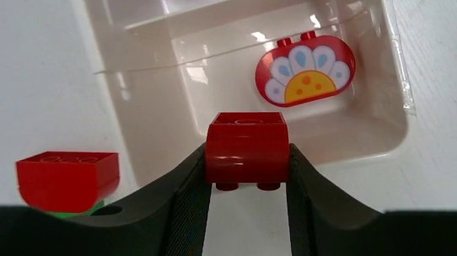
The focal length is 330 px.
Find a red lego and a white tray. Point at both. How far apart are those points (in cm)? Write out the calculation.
Red lego: pixel (59, 181), depth ≈ 24.0 cm
White tray: pixel (175, 56), depth ≈ 24.5 cm
Offset in the image plane ≈ 12.5 cm
Depth offset = 24.5 − 24.0 = 0.5 cm
Total distance = √(offset in the image plane² + depth offset²) = √(12.5² + 0.5²) = 12.5 cm
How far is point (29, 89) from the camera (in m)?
0.27
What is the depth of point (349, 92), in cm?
22.7
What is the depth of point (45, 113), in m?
0.27
